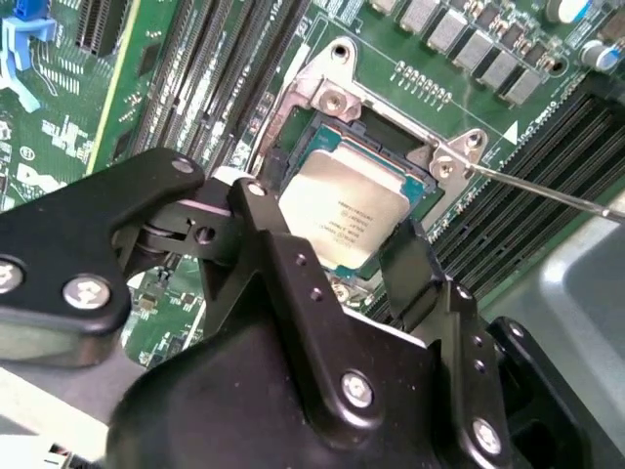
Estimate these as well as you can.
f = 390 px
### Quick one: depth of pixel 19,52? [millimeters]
110 mm.

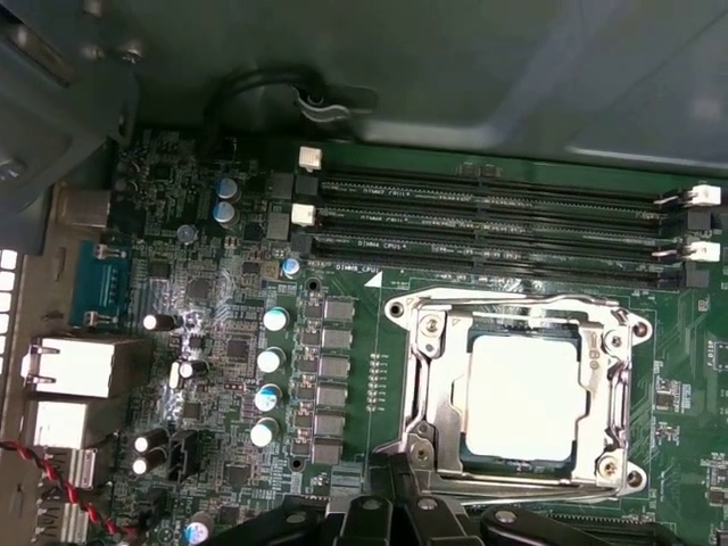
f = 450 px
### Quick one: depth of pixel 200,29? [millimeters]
115 mm.

